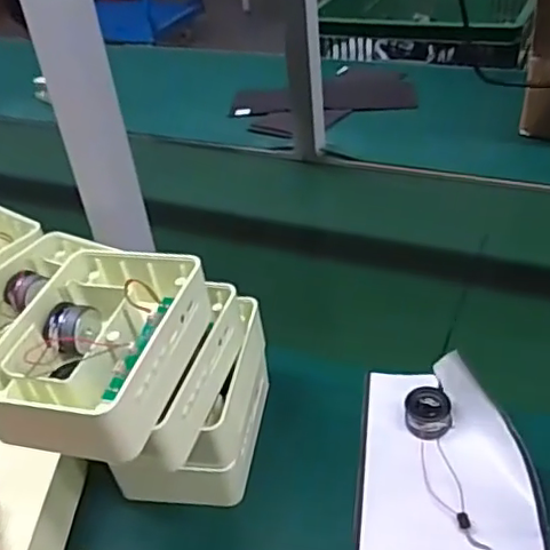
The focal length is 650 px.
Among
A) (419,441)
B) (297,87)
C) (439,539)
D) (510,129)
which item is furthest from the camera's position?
(510,129)

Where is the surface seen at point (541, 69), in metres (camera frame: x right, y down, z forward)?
(0.375, -0.290, 0.899)

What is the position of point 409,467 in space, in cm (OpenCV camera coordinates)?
(10.8, 15.3, 51.4)

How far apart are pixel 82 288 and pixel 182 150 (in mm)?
616

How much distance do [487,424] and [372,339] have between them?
0.236 meters

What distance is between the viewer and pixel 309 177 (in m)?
1.051

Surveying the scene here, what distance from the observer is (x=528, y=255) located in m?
0.972

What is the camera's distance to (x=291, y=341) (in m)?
0.780

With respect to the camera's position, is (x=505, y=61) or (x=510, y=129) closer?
(x=510, y=129)

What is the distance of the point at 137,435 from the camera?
39.2cm

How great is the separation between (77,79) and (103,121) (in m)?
0.042

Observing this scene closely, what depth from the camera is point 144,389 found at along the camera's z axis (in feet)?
1.289

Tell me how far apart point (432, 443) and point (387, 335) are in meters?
0.221

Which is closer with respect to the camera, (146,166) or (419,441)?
(419,441)

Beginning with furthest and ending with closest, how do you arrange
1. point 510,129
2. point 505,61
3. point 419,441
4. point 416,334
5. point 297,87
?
point 505,61 → point 510,129 → point 297,87 → point 416,334 → point 419,441

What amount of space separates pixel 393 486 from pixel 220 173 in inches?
26.44

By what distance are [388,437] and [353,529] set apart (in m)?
0.087

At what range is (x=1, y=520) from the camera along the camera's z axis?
0.467m

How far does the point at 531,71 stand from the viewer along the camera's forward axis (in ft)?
3.018

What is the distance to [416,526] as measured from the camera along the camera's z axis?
0.477m

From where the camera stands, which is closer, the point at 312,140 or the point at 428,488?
the point at 428,488

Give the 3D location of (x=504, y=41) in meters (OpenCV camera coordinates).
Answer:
(0.440, -0.447, 1.227)

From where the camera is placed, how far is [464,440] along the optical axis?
521 mm
